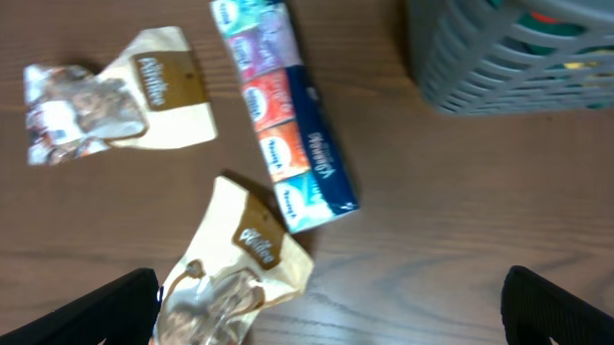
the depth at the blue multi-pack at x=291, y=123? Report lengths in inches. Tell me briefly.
12.5 inches.
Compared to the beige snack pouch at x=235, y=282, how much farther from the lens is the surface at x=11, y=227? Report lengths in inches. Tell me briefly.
Around 3.1 inches deeper.
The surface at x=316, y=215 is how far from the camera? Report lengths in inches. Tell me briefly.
Maybe 12.3 inches.
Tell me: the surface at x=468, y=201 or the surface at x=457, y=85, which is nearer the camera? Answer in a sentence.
The surface at x=457, y=85 is closer.
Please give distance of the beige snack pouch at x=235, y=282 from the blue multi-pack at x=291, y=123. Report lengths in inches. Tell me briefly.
About 7.0 inches.
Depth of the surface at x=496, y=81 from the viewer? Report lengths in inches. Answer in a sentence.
The camera is 7.8 inches from the surface at x=496, y=81.
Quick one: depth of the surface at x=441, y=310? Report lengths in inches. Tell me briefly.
Roughly 13.5 inches.
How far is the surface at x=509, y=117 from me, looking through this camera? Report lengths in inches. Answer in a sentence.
The surface at x=509, y=117 sits about 13.8 inches away.
